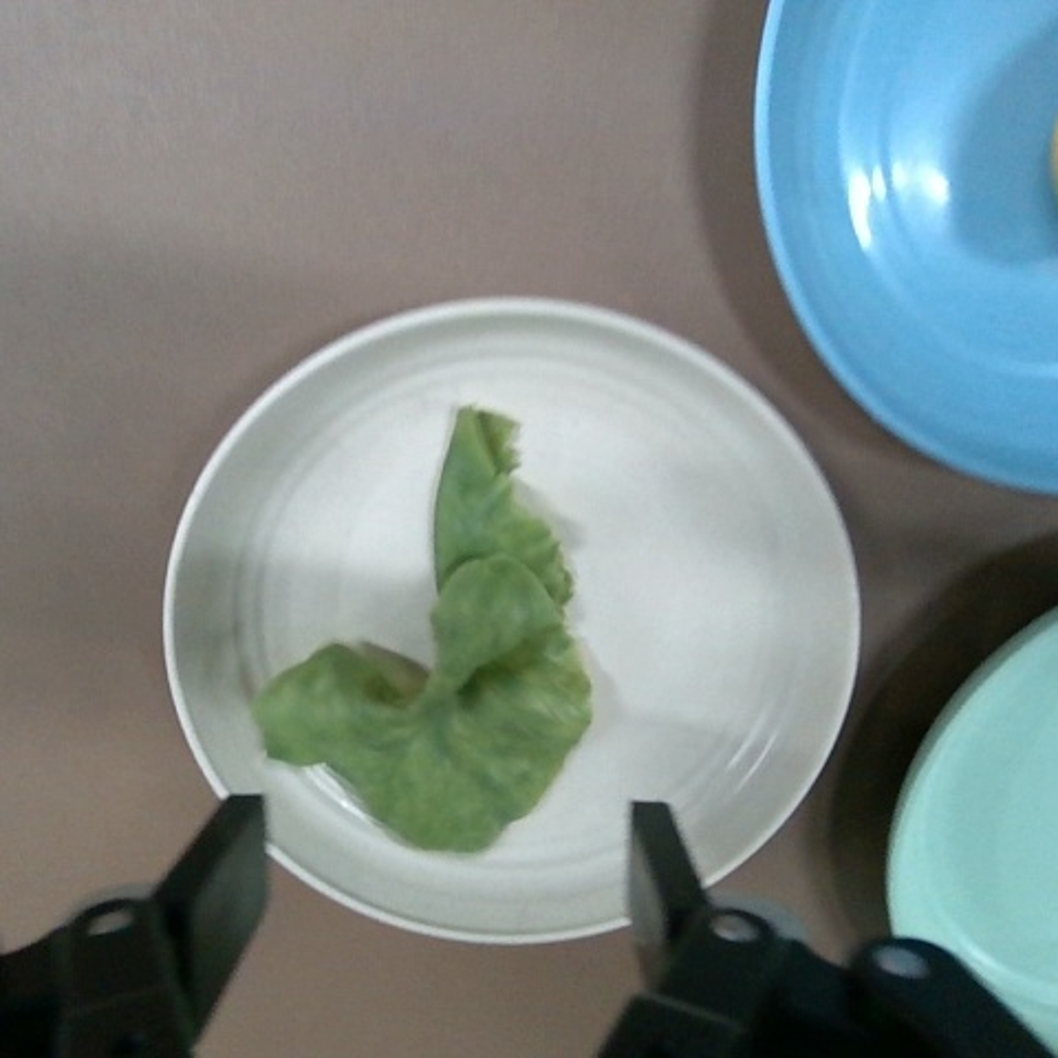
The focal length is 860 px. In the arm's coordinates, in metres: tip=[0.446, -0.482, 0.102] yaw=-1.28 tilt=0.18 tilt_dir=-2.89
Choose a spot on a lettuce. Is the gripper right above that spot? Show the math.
Lettuce: at (446, 675)
Where the gripper would land: (466, 675)
Gap right in the image: about -0.006 m
Gap up in the image: about 0.000 m
Image right, in the arm's axes = (cos(yaw), sin(yaw)) = (cos(-1.28), sin(-1.28)) = (0.287, -0.958)
Image up, in the arm's axes = (-sin(yaw), cos(yaw)) = (0.958, 0.287)
Move = gap right * image right + gap up * image up = -0.006 * (0.287, -0.958) + 0.000 * (0.958, 0.287) = (-0.002, 0.006) m
Goal = tip + move = (0.446, -0.482) + (-0.002, 0.006) = (0.444, -0.476) m
Length of the move = sqrt((-0.002)^2 + 0.006^2) = 0.006 m
Lined up (within 0.02 m)? 0.006 < 0.02, so yes
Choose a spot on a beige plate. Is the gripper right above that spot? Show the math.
Beige plate: at (737, 552)
Where the gripper would land: (466, 675)
Gap right in the image: about 0.079 m
Gap up in the image: about 0.032 m
Image right, in the arm's axes = (cos(yaw), sin(yaw)) = (cos(-1.28), sin(-1.28)) = (0.287, -0.958)
Image up, in the arm's axes = (-sin(yaw), cos(yaw)) = (0.958, 0.287)
Move = gap right * image right + gap up * image up = 0.079 * (0.287, -0.958) + 0.032 * (0.958, 0.287) = (0.053, -0.066) m
Goal = tip + move = (0.446, -0.482) + (0.053, -0.066) = (0.499, -0.548) m
Length of the move = sqrt(0.053^2 + (-0.066)^2) = 0.085 m
Lined up (within 0.02 m)? 0.085 >= 0.02, so no
